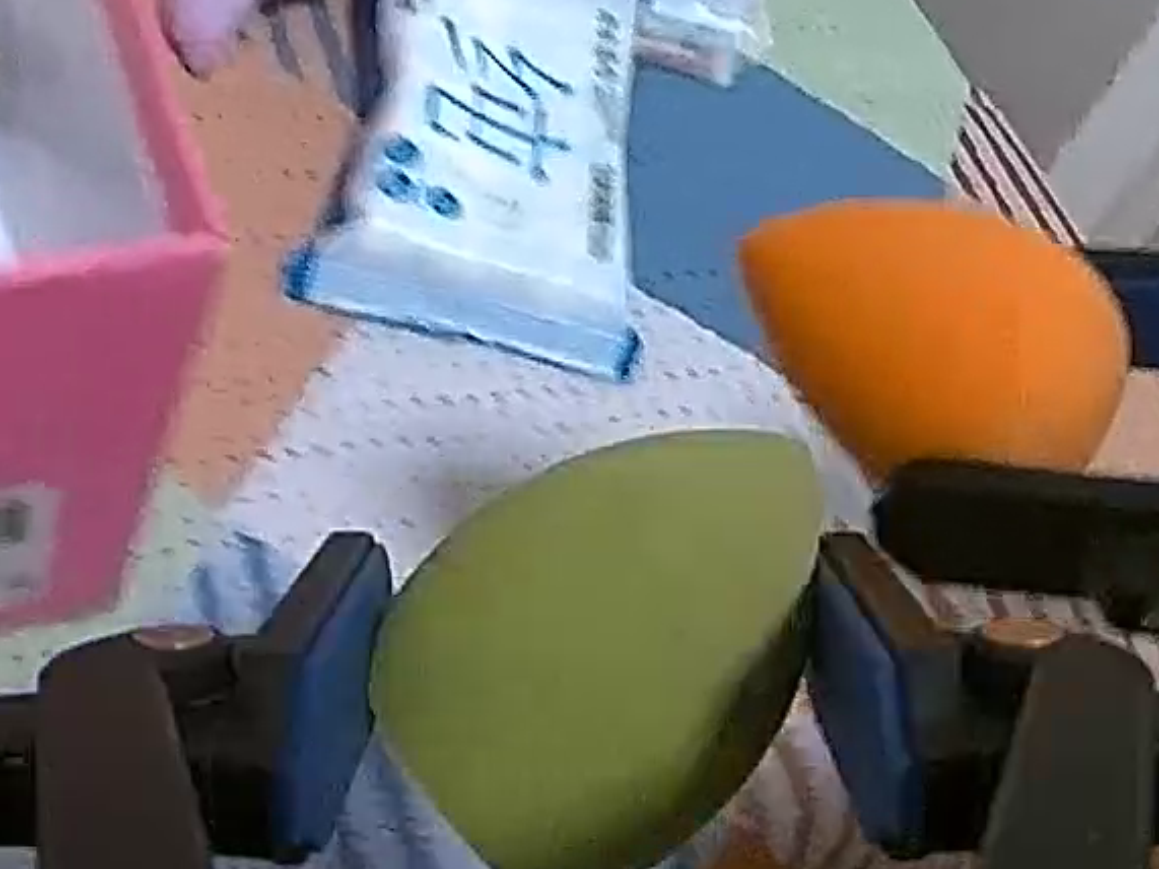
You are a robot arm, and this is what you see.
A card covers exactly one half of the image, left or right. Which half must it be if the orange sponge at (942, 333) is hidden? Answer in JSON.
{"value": "right"}

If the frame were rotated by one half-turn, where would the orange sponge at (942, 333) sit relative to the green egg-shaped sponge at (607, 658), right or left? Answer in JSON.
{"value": "left"}

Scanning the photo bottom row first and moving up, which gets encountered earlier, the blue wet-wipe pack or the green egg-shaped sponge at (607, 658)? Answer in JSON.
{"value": "the green egg-shaped sponge"}

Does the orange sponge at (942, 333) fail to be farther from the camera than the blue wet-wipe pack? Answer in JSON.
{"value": "yes"}

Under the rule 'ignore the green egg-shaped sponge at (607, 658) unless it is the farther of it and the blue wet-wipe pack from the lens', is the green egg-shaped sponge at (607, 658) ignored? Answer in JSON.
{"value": "yes"}

